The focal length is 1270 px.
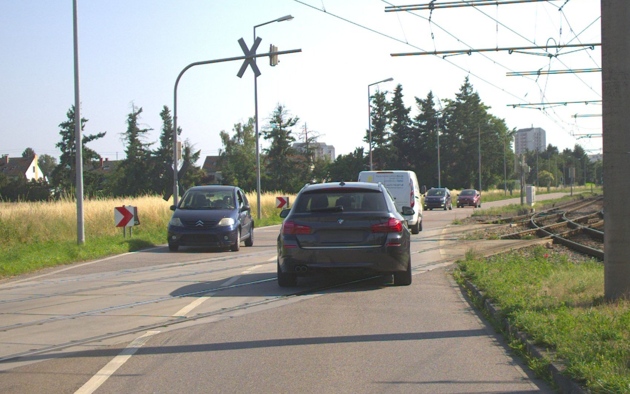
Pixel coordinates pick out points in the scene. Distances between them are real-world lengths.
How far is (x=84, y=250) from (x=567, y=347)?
16.7m

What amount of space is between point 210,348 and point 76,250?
14944 mm

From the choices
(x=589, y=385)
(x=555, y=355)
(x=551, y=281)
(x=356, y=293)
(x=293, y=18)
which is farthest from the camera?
(x=293, y=18)

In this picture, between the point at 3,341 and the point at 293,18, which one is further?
the point at 293,18

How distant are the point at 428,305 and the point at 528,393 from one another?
19.3 ft

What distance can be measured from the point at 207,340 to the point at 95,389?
276 cm

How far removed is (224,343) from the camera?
11.3 m

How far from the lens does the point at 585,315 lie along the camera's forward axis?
11773mm

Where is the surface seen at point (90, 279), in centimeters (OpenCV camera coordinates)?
(-359, 131, 2044)

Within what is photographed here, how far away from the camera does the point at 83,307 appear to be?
1505 centimetres

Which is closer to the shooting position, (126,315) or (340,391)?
(340,391)

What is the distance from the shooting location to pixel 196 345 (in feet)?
36.7

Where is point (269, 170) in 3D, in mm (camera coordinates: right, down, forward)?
(-1935, -1137, 53718)

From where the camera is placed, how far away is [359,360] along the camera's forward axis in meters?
10.5

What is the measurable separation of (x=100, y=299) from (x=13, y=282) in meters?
4.28

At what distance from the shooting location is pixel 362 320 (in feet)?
43.6

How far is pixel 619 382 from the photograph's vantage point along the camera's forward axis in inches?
311

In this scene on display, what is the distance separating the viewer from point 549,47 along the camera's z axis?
40516mm

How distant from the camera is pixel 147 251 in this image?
2847 centimetres

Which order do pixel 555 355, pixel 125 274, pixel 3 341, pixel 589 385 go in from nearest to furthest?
pixel 589 385
pixel 555 355
pixel 3 341
pixel 125 274

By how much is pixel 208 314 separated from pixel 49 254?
1113cm

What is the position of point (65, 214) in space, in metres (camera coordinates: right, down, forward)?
(-6.16, 0.43, 31.51)

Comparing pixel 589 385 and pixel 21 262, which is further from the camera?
pixel 21 262
